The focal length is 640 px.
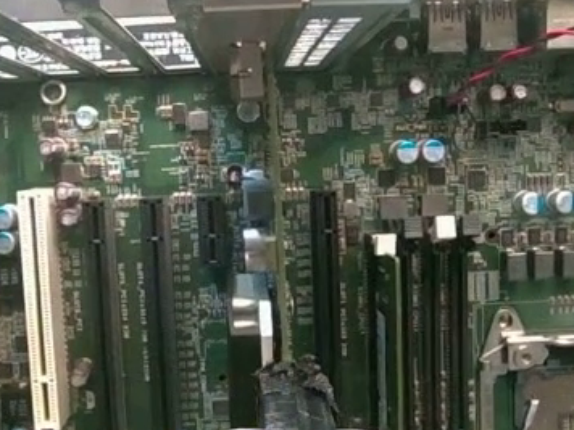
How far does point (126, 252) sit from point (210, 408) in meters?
0.067

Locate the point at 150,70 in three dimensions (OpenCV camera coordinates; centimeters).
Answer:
(-4.7, -5.0, 21.6)

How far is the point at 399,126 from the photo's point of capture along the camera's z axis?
0.766 ft

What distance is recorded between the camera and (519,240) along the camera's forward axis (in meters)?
0.240

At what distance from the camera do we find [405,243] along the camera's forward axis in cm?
22.6

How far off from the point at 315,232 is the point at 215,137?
1.98 inches

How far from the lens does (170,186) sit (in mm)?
231

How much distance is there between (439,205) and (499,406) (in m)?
0.081

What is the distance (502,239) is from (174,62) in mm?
135

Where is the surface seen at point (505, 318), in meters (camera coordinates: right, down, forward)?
(0.082, 0.039, 0.243)

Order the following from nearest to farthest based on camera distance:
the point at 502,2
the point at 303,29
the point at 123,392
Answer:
the point at 303,29, the point at 502,2, the point at 123,392

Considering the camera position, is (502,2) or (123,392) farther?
(123,392)

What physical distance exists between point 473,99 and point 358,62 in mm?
44

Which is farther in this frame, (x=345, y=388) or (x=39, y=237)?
(x=345, y=388)

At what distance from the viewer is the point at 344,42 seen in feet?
0.558

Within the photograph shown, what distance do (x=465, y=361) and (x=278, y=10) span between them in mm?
166

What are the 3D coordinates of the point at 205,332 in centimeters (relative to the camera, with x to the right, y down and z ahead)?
(-3.0, 4.4, 23.7)

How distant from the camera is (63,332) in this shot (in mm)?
230

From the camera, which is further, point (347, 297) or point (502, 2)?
point (347, 297)

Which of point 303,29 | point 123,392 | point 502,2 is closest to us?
point 303,29

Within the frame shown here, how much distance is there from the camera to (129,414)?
0.779 feet

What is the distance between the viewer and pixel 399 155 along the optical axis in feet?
0.748

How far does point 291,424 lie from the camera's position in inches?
5.51
